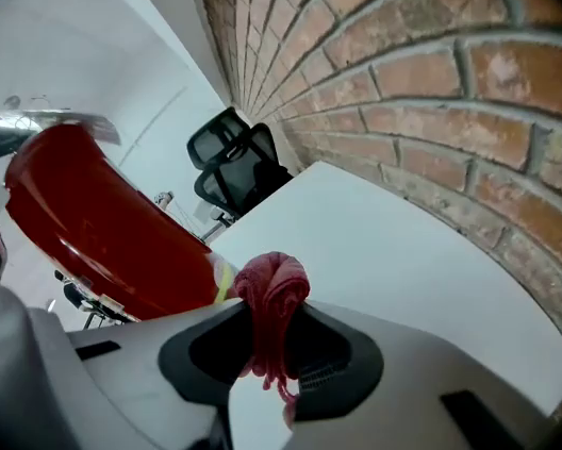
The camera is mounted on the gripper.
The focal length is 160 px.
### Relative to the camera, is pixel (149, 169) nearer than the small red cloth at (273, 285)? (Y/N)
N

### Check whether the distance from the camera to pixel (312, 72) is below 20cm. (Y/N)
N

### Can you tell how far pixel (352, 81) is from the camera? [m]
0.186m

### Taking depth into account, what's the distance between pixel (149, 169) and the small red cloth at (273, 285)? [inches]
119.6in

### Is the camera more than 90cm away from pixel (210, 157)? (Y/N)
N

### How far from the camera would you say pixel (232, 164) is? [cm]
73.0cm

